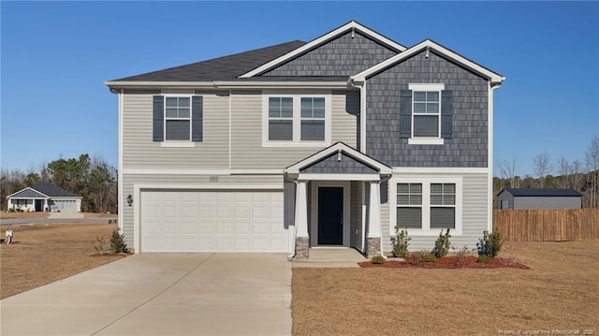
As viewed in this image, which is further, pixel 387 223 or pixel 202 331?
pixel 387 223

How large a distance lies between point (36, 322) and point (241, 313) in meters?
3.22

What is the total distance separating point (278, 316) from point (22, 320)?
4.06 m

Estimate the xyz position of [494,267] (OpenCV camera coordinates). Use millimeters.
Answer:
(5465, 2778, 14195)

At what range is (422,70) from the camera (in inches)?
642

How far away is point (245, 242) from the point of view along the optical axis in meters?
16.9

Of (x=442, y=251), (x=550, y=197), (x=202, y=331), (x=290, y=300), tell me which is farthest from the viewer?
(x=550, y=197)

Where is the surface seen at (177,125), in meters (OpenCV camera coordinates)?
(-4.08, -1.41, 16.92)

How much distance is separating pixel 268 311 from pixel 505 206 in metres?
37.1

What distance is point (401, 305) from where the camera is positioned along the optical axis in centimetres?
923

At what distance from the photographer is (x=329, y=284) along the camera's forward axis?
11234 millimetres

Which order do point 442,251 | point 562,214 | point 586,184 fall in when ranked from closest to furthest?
point 442,251 < point 562,214 < point 586,184

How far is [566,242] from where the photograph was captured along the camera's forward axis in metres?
24.2

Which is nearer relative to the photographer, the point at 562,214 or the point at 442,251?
the point at 442,251

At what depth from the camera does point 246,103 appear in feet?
55.4

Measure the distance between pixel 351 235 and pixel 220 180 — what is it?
4.86 meters

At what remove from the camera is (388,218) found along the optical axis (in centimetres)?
1630

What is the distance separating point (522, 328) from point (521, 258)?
9.84m

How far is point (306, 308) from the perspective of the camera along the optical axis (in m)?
8.93

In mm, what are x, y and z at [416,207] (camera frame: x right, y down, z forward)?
(3773, 1263, 16281)

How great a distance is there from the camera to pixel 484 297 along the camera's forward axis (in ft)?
33.0

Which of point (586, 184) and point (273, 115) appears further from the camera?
point (586, 184)

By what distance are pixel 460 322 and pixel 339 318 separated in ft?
6.26
